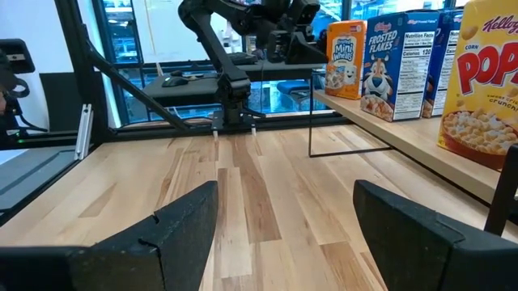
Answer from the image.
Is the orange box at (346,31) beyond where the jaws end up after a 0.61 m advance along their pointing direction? No.
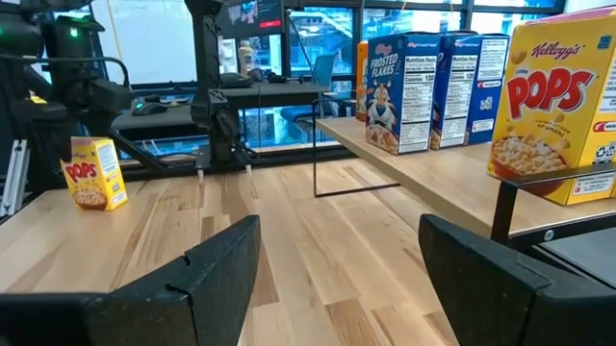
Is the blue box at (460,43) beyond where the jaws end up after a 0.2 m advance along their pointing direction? Yes.
